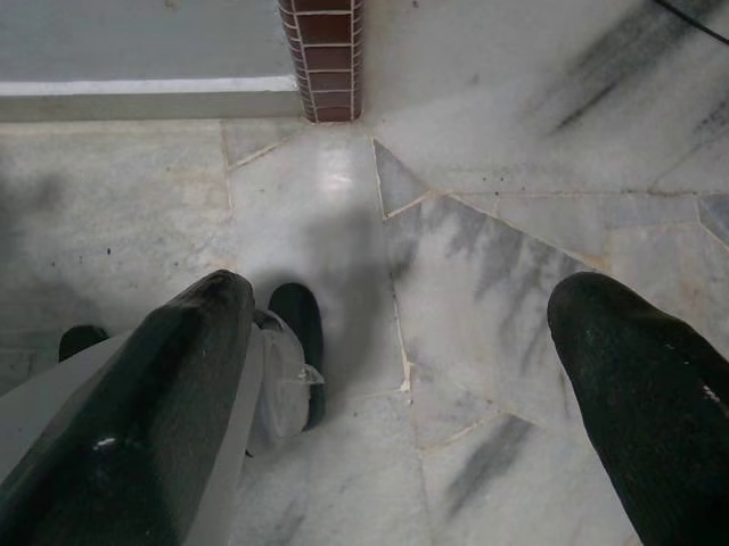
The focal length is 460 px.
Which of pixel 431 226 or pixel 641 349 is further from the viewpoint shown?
pixel 431 226

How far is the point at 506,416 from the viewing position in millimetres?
642

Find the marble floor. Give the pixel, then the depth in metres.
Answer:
[480, 226], 0.651 metres

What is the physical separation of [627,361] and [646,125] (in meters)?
0.724

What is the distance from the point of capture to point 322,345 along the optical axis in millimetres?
642

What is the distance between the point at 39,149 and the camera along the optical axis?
0.650 meters

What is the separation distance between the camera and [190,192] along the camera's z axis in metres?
0.649

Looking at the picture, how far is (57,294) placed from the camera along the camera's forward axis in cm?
64.6

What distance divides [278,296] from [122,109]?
1.057 feet

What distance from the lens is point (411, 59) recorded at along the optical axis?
649 mm

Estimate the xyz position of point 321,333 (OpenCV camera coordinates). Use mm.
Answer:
(-54, 89, 640)

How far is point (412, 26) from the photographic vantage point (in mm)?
649

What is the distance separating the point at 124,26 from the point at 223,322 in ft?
1.596

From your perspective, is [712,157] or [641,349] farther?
[712,157]

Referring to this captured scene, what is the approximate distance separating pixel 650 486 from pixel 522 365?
61.0 centimetres

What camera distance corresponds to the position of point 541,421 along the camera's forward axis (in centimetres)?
64.3

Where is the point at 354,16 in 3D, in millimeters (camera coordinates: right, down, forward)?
(-5, -223, 406)

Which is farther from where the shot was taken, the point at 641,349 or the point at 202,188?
the point at 202,188
